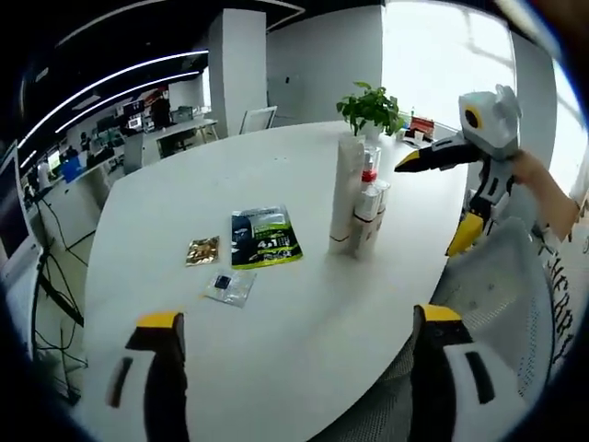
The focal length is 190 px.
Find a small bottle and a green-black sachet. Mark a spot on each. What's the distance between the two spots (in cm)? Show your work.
Small bottle: at (362, 232), depth ≈ 27.0 cm
Green-black sachet: at (263, 238), depth ≈ 34.7 cm
Difference across the image ≈ 15.5 cm
Depth difference = 34.7 − 27.0 = 7.7 cm
Total distance = √(difference across the image² + depth difference²) = √(15.5² + 7.7²) = 17.3 cm
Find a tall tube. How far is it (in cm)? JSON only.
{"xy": [347, 192], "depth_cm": 24.5}
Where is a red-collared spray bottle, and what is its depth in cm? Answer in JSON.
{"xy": [370, 174], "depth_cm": 26.8}
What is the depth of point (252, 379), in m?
0.159
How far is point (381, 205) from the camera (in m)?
0.263
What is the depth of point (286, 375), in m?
0.166
